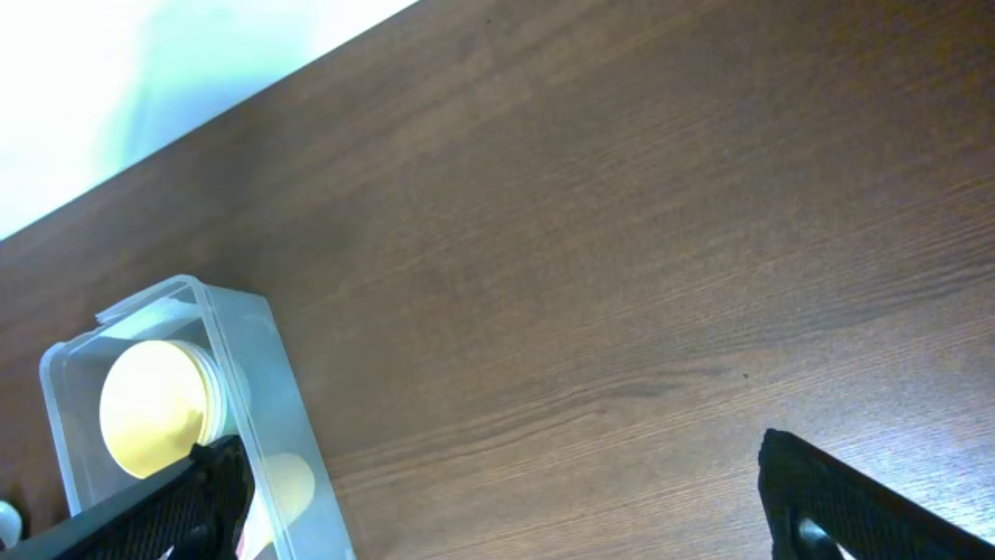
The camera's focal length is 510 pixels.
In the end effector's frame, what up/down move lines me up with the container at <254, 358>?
17.6 centimetres down

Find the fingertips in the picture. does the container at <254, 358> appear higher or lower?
higher

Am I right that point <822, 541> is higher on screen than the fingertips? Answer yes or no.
no

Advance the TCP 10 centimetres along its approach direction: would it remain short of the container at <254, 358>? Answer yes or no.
yes

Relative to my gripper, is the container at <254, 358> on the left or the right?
left

